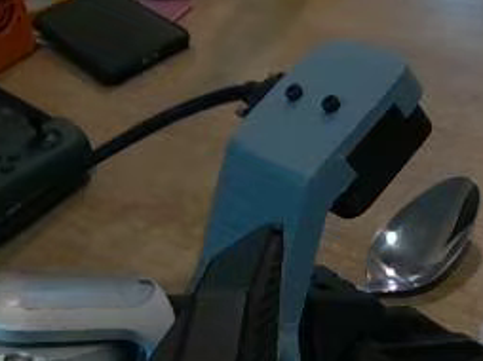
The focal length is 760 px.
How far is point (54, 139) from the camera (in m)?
0.431
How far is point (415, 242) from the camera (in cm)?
31.3
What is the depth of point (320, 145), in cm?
19.1
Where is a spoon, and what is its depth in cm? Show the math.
Location: (421, 246)
Opposite edges: (397, 215), (452, 270)
Size in pixels = √((452 - 397)² + (270 - 215)²) = 78 px
Actual size ≈ 3.4 cm
Depth = focal length · actual size / size in pixels = 760 · 3.4 / 78 = 33.1 cm
